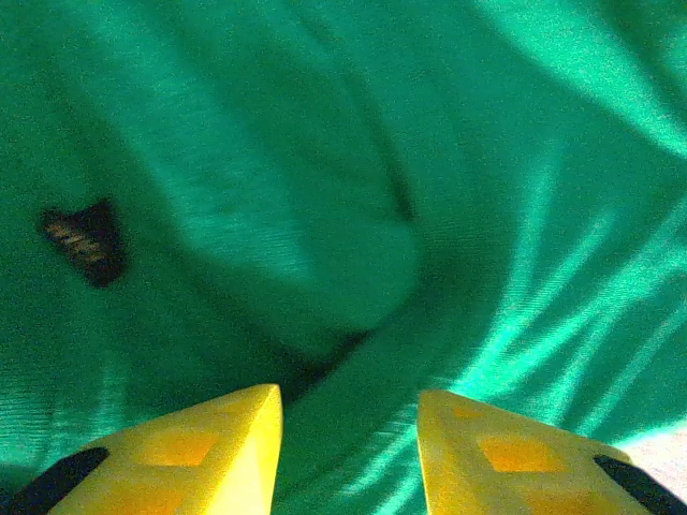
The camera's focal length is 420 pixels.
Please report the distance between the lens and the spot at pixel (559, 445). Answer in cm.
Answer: 6.5 cm
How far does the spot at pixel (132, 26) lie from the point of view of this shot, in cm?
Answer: 8.6 cm
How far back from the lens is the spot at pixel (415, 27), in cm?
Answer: 11.0 cm
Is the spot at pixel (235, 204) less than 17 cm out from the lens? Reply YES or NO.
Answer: YES
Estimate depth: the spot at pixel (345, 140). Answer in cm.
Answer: 10.6 cm
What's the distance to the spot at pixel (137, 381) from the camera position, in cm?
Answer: 9.6 cm
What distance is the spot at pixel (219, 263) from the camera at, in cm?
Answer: 9.4 cm
